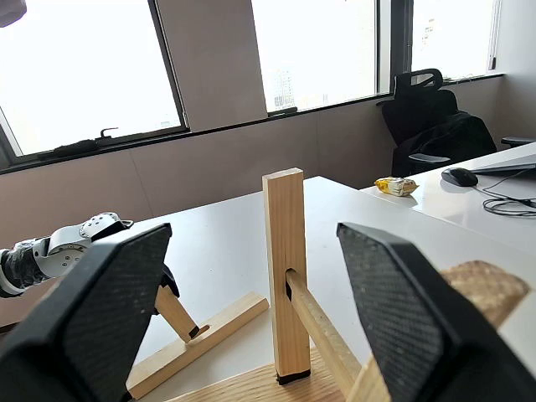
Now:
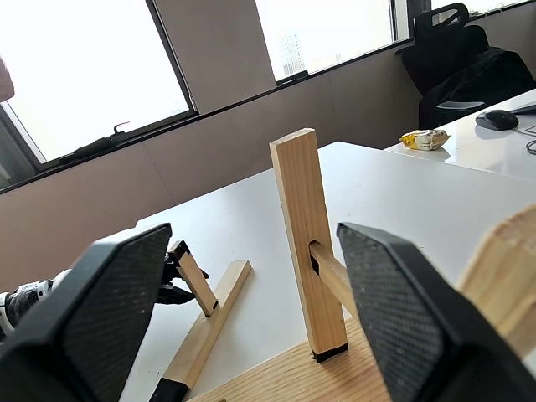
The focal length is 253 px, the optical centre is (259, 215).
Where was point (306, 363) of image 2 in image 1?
[270, 384]
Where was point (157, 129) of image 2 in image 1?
[146, 139]
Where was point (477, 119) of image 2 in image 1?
[443, 174]
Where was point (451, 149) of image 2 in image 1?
[419, 198]
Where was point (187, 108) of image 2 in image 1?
[178, 123]
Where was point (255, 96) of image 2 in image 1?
[247, 123]
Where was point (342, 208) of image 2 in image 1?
[318, 240]
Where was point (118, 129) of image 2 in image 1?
[105, 133]
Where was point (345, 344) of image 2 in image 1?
[308, 370]
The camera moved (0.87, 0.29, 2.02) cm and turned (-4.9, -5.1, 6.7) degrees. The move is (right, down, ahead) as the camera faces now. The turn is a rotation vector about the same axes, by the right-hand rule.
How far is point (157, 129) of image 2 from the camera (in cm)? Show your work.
Same point in image 1: (146, 139)
Lens distortion: small
Corrected for the turn = (146, 139) rotated by (4.9, 5.1, -6.7) degrees = (160, 131)
Shift in x = 160 - 157 = 3 px, too small to triangulate
Depth ≈ 144.0 cm
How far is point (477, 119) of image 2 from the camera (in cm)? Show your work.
Same point in image 1: (443, 174)
Lens distortion: small
Corrected for the turn = (443, 174) rotated by (4.9, 5.1, -6.7) degrees = (477, 123)
Shift in y = 123 - 119 = 4 px, too small to triangulate
Depth ≈ 67.1 cm
